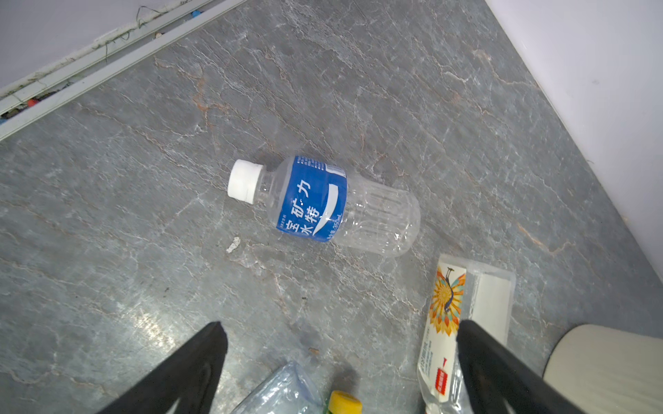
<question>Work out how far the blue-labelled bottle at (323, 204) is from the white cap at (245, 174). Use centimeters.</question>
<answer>roughly 6.5 cm</answer>
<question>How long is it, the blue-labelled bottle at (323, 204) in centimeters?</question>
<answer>Probably 16.1 cm.</answer>
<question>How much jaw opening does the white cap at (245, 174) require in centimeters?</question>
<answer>The white cap at (245, 174): about 2.2 cm.</answer>
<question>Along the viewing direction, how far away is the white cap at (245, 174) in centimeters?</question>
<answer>18.1 cm.</answer>
